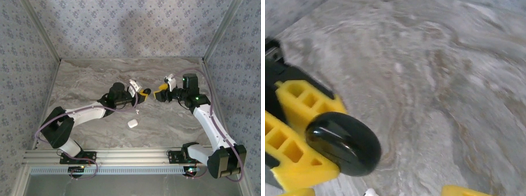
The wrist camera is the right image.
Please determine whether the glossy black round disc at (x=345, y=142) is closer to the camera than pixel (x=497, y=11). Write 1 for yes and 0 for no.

1

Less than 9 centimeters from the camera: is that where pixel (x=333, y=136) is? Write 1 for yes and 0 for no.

0

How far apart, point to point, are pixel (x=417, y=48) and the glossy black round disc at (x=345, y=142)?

413 millimeters

